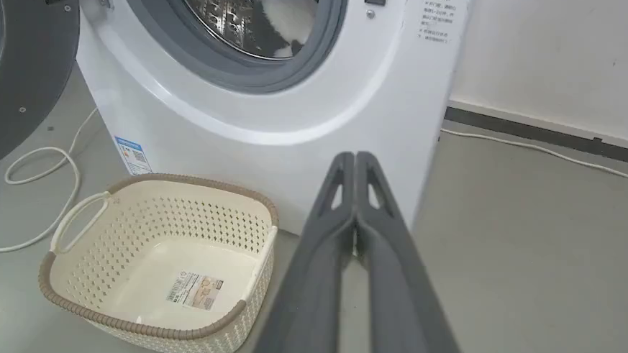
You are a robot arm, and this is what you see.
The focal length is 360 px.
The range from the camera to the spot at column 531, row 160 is 0.847 m.
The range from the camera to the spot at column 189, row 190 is 0.631 m.
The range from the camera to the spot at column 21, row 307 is 0.634 m.
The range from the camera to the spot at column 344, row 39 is 0.393 m.
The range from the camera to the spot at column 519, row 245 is 0.682 m.
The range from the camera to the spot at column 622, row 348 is 0.536 m.
